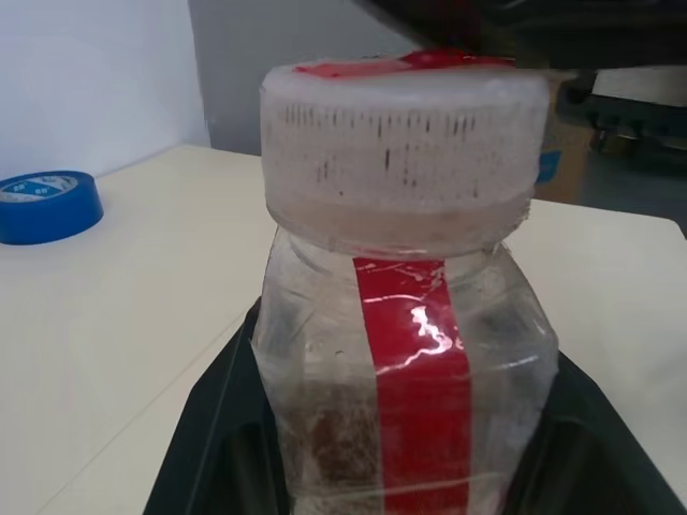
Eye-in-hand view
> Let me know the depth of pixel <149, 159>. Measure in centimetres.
71.6
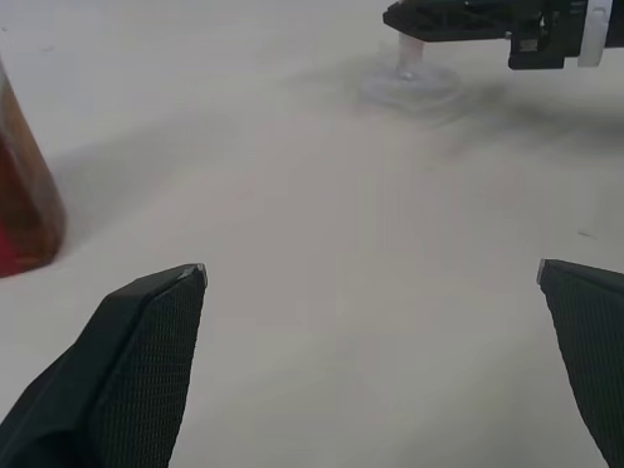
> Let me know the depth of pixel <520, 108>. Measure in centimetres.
32.0
